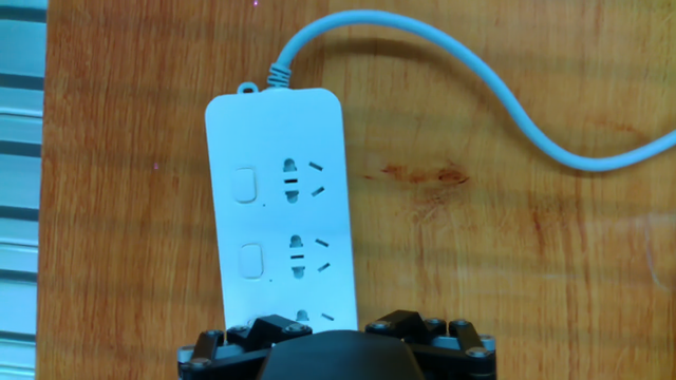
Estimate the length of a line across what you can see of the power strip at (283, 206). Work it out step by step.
Physical size ≈ 7.3 cm
Edges: (215, 212), (348, 202)
Apparent size = √((348 − 215)² + (212 − 202)²) = 133 px
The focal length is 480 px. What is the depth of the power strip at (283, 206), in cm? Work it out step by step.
Depth = focal length × physical size ÷ apparent size = 480 × 7.3 ÷ 133 = 26.3 cm
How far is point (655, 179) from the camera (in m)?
0.285
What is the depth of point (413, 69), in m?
0.281
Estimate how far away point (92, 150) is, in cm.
28.9
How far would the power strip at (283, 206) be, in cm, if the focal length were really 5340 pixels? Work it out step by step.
Depth = focal length × physical size ÷ apparent size = 5340 × 7.3 ÷ 133 = 293.1 cm
